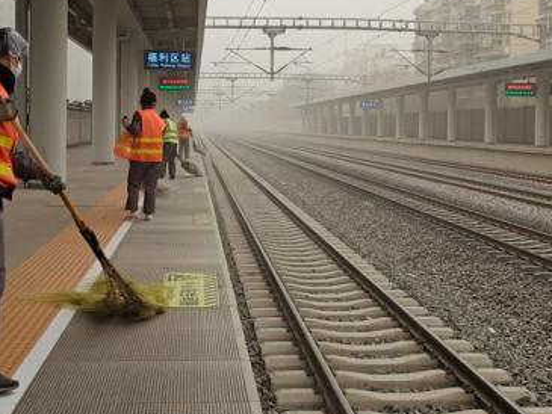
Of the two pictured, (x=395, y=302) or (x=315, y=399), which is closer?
(x=315, y=399)

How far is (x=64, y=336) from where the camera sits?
5.33 meters

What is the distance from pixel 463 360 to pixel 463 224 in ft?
25.9

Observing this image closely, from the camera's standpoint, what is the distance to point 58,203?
45.5 feet

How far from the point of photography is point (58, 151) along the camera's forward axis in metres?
15.0

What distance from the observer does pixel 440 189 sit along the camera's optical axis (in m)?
20.0

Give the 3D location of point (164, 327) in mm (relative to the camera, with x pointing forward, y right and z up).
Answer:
(5691, -848, -899)

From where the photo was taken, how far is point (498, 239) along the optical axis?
1089 cm

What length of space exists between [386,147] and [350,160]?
1706 cm

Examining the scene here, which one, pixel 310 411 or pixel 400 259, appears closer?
pixel 310 411

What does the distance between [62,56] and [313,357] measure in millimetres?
11843

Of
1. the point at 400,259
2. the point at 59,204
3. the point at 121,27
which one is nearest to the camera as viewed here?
the point at 400,259

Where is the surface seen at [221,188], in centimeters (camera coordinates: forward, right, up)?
(1960, -145, 52)

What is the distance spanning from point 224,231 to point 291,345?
6.13 meters

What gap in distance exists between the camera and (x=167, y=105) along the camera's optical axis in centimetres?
5387

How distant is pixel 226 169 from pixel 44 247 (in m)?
18.5

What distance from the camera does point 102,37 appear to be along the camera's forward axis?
80.0ft

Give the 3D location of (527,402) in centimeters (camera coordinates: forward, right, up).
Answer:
(468, 153, -118)

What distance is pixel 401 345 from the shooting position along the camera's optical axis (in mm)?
5725

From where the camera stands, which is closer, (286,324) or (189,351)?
(189,351)

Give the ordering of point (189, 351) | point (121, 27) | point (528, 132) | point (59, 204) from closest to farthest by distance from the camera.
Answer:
point (189, 351) → point (59, 204) → point (121, 27) → point (528, 132)

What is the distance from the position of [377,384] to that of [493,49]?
62886 mm

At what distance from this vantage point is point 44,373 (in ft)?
14.8
